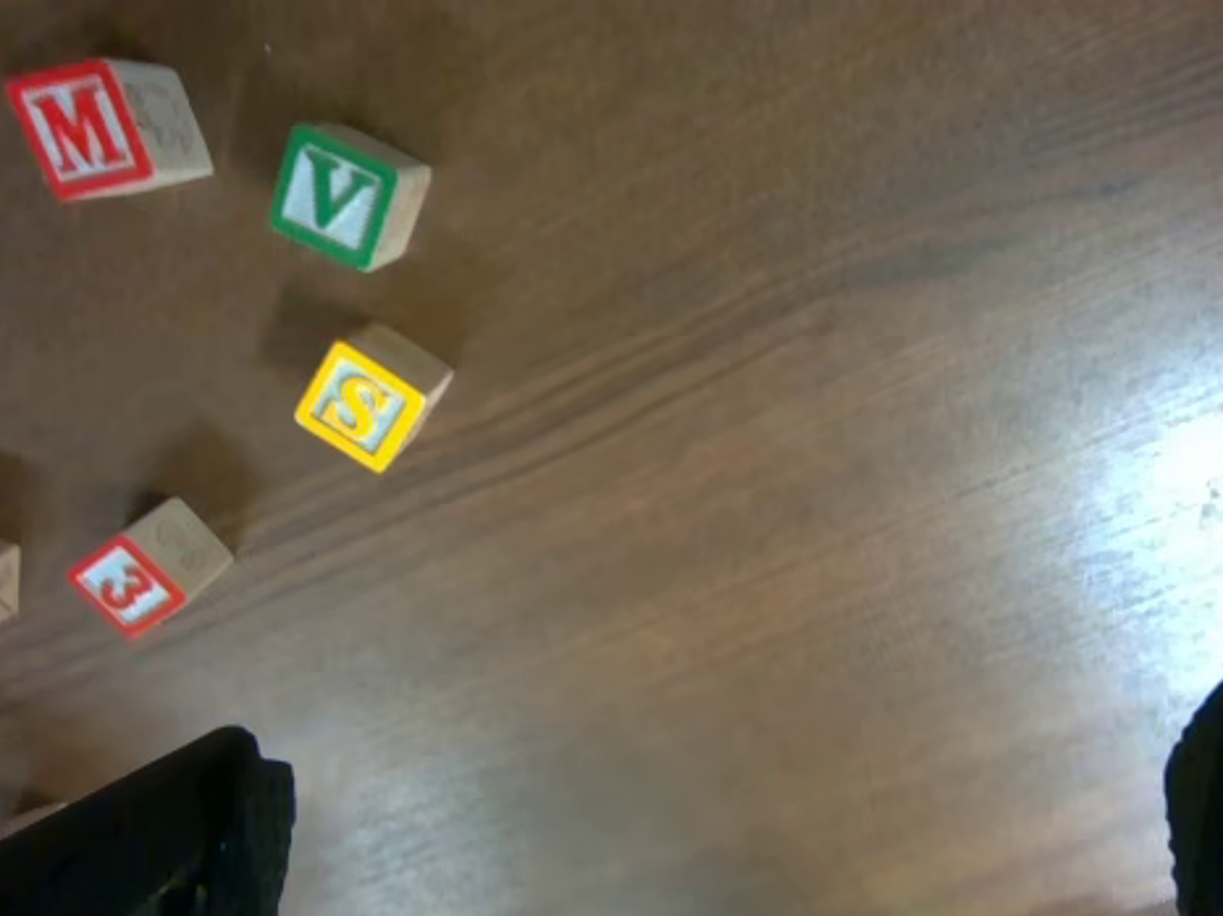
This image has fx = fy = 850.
Input: If y coordinates were measured upward from the bottom edge of the photo, which of the green-faced cube @ 352,185 or the yellow-faced cube @ 381,381 would have the larger y?
Output: the green-faced cube
Input: If the hand sits mid-frame, which side of it, left or right, has more room to spare because of the green-faced cube @ 352,185?
Output: right
Input: If I push the yellow-faced cube @ 381,381 from its left side, will it move away from the centre or toward the centre of the photo?
Output: toward the centre
